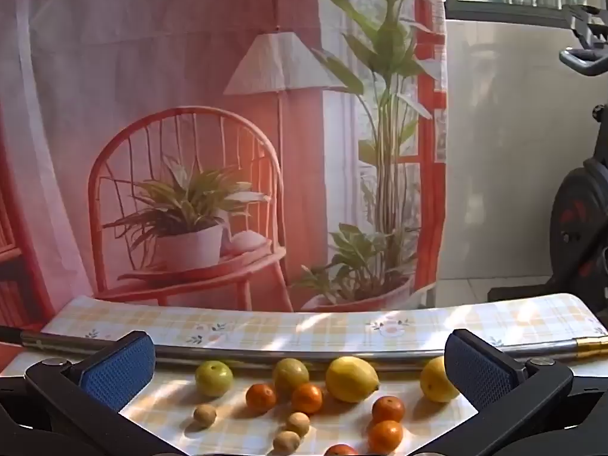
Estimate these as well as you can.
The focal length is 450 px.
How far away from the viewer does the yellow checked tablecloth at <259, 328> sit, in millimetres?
I'd estimate 675 millimetres.
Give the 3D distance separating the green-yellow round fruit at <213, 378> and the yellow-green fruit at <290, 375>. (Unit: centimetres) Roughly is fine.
~10 centimetres
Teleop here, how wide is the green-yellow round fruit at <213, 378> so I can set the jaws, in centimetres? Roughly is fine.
Close to 5 centimetres.
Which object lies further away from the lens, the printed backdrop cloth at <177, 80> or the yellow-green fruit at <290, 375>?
The more distant is the printed backdrop cloth.
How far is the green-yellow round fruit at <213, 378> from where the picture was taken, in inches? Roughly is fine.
20 inches, roughly.
